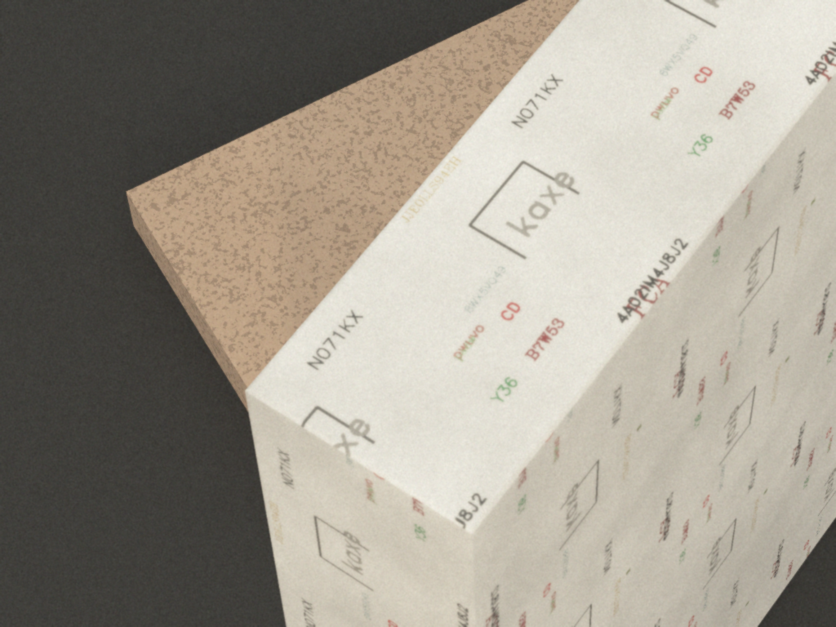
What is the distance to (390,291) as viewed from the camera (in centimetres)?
56.6

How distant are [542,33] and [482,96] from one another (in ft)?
0.11

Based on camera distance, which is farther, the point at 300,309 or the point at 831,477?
the point at 300,309

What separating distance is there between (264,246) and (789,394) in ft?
0.79

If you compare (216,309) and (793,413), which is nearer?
(793,413)

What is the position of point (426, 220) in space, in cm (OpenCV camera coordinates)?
(0.2, -2.0, 57.5)

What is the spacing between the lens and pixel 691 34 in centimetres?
59.7

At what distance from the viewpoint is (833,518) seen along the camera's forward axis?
0.87 meters

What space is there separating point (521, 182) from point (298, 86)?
0.40 meters

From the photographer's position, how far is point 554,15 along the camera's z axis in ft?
3.12

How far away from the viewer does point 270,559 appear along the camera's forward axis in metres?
0.87

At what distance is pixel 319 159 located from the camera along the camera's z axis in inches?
36.36

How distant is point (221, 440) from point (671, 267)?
1.155ft

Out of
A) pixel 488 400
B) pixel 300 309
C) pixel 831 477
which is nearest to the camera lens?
pixel 488 400

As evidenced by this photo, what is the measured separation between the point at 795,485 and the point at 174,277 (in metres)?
0.23

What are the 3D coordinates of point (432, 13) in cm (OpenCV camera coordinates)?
(0.5, -10.7, 98.2)

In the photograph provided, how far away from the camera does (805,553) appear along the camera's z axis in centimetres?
85.9

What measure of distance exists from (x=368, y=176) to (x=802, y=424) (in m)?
0.22

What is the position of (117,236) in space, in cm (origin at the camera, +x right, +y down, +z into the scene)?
(-10.2, -2.6, 93.8)

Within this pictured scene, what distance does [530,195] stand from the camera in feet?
1.89

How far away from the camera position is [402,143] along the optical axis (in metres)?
0.93

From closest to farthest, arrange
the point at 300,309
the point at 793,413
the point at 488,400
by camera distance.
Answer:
the point at 488,400, the point at 793,413, the point at 300,309
